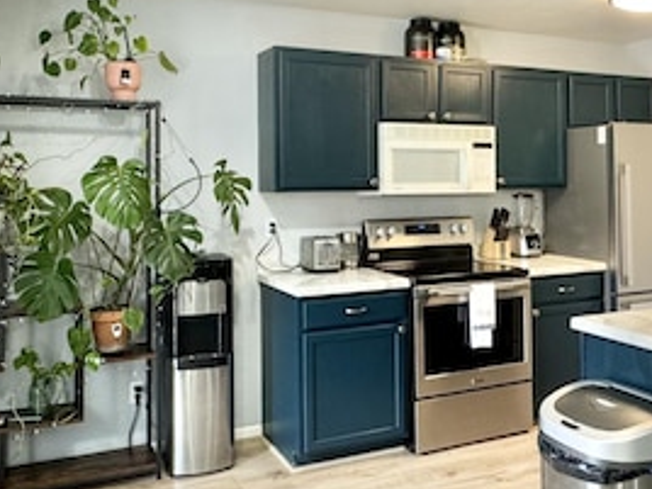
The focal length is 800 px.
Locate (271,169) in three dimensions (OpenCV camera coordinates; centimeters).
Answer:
(-25, -39, 439)

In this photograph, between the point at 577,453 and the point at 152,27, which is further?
the point at 152,27

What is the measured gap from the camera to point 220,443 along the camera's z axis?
4.06 m

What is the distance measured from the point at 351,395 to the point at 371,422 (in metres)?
0.18

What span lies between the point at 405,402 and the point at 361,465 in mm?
378

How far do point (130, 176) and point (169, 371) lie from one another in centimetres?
95

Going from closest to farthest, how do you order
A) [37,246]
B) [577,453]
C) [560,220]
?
[577,453], [37,246], [560,220]

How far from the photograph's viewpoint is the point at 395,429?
13.3 feet

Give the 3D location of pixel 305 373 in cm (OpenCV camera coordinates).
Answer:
(-8, 62, 390)

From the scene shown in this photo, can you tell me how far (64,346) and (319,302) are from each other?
4.20ft

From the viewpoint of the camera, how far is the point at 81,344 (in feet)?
12.5

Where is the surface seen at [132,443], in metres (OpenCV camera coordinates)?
(-0.95, 1.03, 4.38)

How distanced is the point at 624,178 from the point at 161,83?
8.27 feet

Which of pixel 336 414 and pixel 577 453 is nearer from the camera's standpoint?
pixel 577 453

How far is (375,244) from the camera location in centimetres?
459

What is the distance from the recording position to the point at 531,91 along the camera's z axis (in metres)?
4.72

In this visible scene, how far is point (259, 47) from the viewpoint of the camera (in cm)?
451

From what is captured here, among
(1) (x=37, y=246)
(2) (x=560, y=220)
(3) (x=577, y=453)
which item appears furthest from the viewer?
(2) (x=560, y=220)

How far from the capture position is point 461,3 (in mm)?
4256

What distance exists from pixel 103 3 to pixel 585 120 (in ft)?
8.92

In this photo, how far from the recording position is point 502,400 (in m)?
4.19

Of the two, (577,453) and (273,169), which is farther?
(273,169)

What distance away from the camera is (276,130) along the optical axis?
429 centimetres
